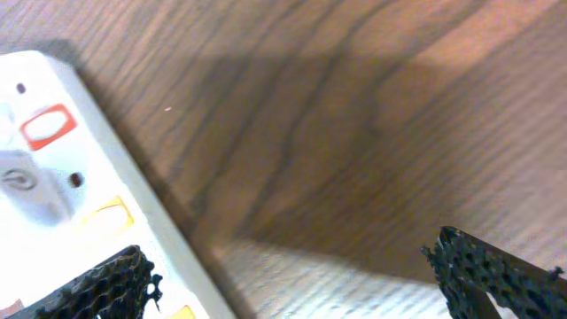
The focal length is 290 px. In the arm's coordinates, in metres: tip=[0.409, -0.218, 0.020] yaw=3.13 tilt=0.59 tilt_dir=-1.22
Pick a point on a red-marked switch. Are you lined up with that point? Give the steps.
Red-marked switch: at (49, 126)
Going straight down, the gripper lands at: (295, 248)
Error right in the picture ≈ -0.109 m
Error up in the picture ≈ 0.052 m
Picture right, in the arm's axes = (cos(yaw), sin(yaw)) = (cos(3.13), sin(3.13)) = (-1.000, 0.012)
Picture up, in the arm's axes = (-sin(yaw), cos(yaw)) = (-0.012, -1.000)
Move = error right · picture right + error up · picture up = -0.109 · (-1.000, 0.012) + 0.052 · (-0.012, -1.000) = (0.108, -0.053) m
Goal = tip + move = (0.409, -0.218) + (0.108, -0.053) = (0.517, -0.271) m
Length of the move = √(0.108² + (-0.053)²) = 0.120 m
Lined up (within 0.02 m)? 0.120 ≥ 0.02, so no
